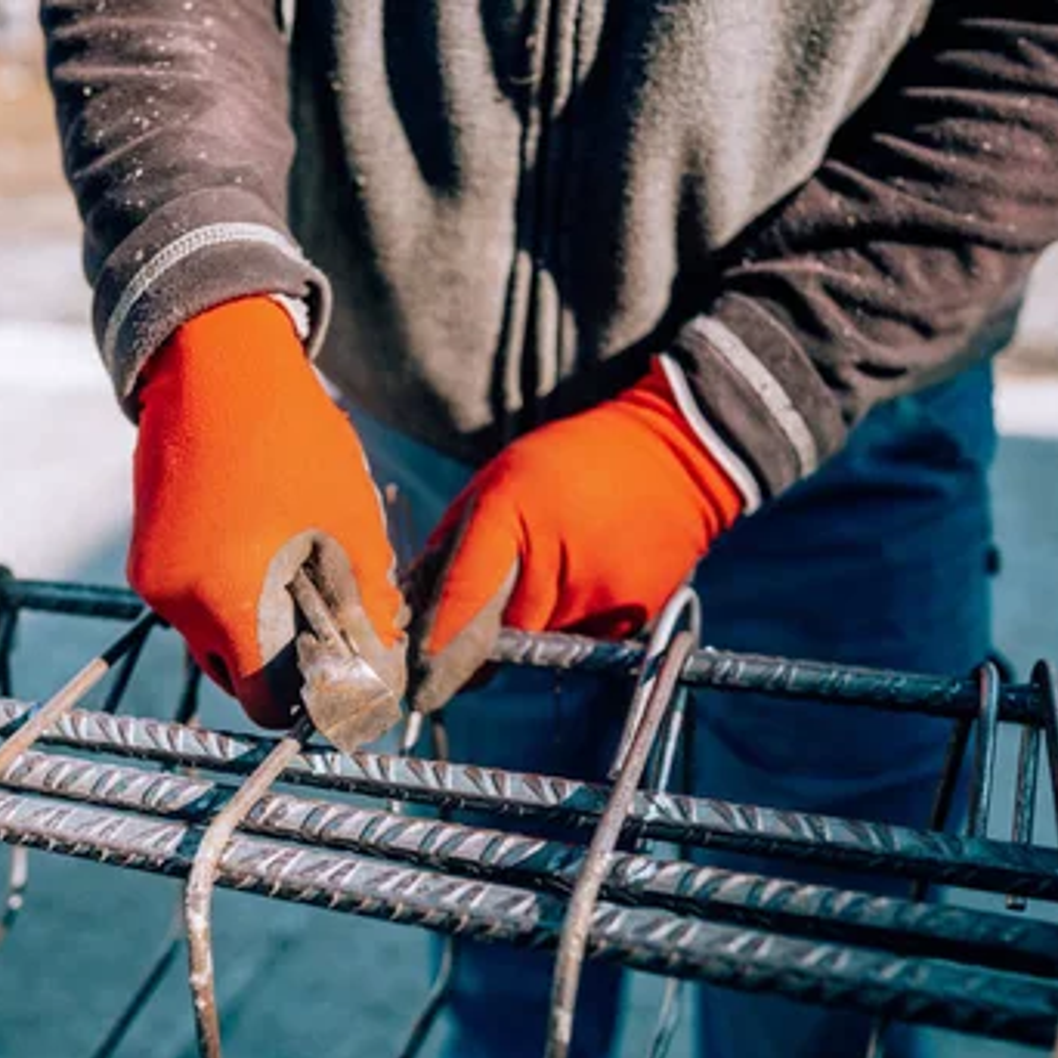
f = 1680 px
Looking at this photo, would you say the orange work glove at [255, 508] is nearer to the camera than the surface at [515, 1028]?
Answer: yes
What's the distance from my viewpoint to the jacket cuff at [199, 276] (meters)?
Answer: about 0.678 meters
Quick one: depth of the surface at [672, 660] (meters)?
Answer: about 0.651 meters
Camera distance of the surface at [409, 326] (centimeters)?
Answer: about 81.1 centimeters
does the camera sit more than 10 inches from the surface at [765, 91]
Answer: yes
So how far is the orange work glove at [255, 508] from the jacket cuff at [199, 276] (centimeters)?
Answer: about 10.5 centimeters
